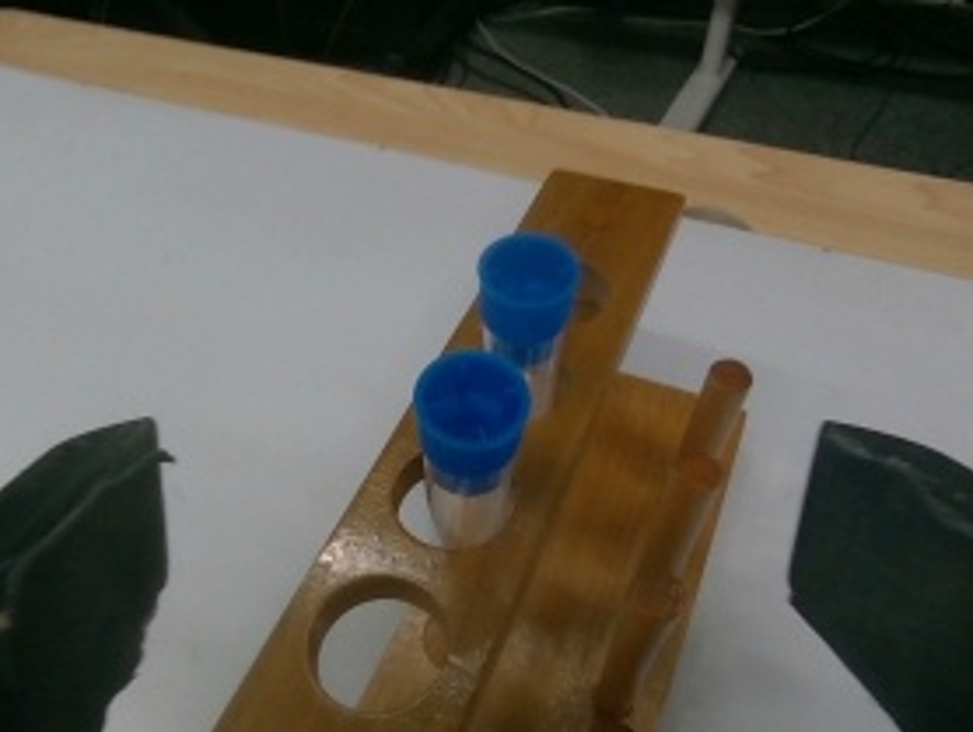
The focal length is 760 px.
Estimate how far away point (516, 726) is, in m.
0.181
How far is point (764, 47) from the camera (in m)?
1.636
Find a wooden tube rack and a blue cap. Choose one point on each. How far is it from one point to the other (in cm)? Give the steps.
Wooden tube rack: pixel (512, 691), depth ≈ 18.6 cm
Blue cap: pixel (530, 260), depth ≈ 12.5 cm
Difference in the image plane ≈ 9.3 cm
Depth difference = 18.6 - 12.5 = 6.1 cm
Distance = √(difference in the image plane² + depth difference²) = √(9.3² + 6.1²) = 11.1 cm
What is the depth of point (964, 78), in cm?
150.1
